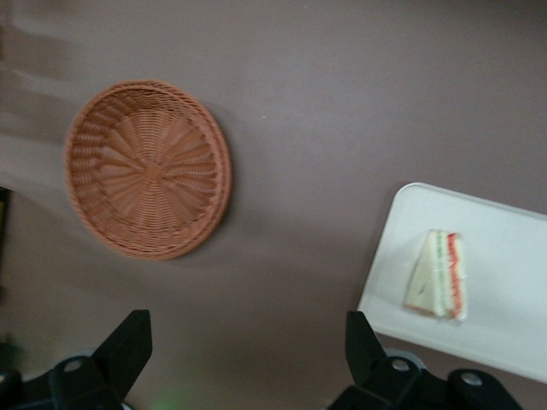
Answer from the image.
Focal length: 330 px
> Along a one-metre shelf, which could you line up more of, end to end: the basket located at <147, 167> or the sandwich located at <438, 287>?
the sandwich
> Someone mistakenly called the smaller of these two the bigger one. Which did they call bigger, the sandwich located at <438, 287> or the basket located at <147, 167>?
the sandwich
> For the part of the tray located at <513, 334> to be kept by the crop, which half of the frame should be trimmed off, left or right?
left
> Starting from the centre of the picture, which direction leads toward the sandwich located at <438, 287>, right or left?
right
